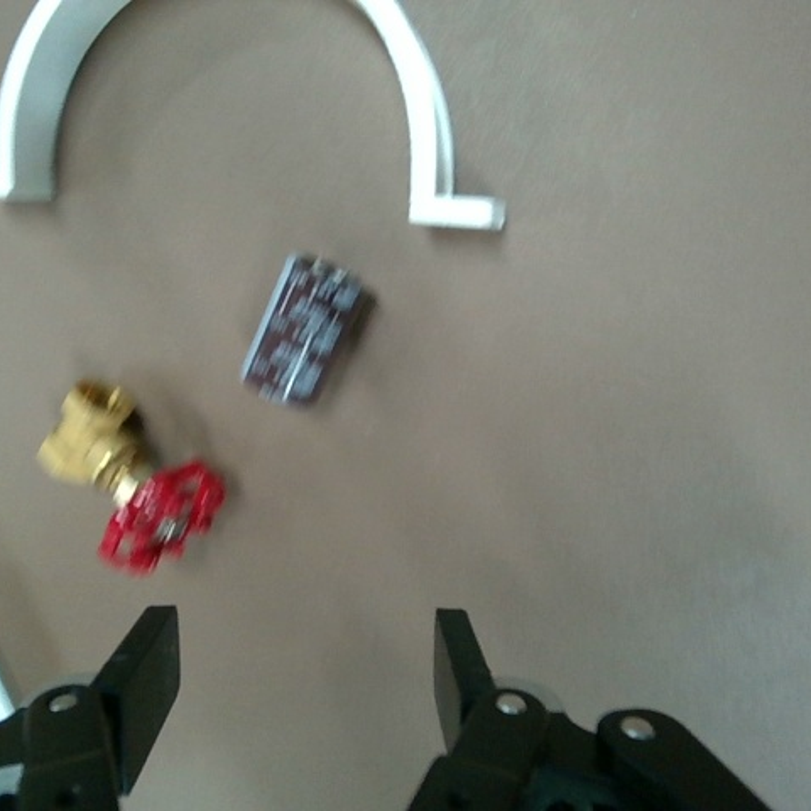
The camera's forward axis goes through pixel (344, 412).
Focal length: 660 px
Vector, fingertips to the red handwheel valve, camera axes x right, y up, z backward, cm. (-5.0, 2.9, -6.5)
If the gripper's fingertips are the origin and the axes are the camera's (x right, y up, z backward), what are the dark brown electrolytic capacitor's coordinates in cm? (0.1, 10.0, -5.6)
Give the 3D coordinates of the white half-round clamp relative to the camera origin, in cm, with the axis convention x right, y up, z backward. (-9.8, 13.1, -22.4)
